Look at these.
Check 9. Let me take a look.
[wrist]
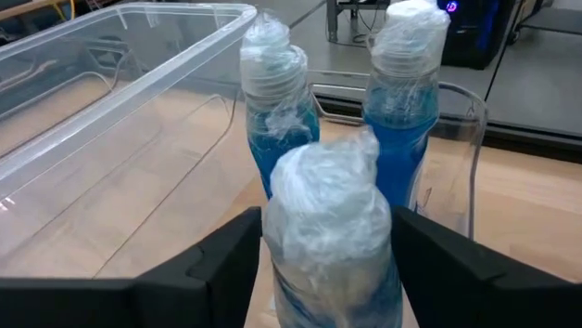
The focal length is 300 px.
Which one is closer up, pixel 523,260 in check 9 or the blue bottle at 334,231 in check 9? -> It's the blue bottle at 334,231 in check 9.
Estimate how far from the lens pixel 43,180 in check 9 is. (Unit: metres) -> Close to 0.127 m.
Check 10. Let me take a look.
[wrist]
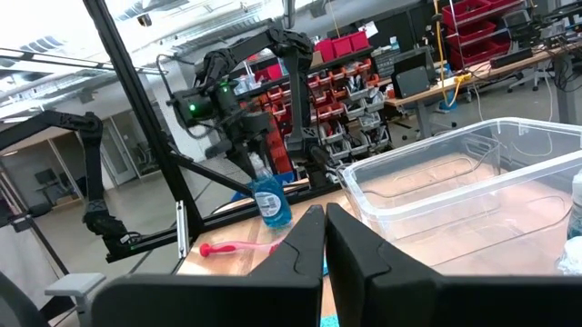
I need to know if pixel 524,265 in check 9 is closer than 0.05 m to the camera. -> No.
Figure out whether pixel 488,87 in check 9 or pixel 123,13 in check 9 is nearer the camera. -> Pixel 123,13 in check 9 sits closer.
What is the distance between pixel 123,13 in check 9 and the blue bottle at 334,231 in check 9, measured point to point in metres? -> 0.321 m
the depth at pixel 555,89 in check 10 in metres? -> 2.373 m from the camera.
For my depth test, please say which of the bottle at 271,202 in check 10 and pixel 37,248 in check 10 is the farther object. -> Pixel 37,248 in check 10 is the more distant one.
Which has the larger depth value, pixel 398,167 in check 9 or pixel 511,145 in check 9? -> My answer is pixel 511,145 in check 9.
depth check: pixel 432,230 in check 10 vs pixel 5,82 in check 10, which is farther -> Pixel 5,82 in check 10 is further.
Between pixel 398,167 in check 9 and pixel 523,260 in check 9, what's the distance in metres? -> roughly 0.131 m
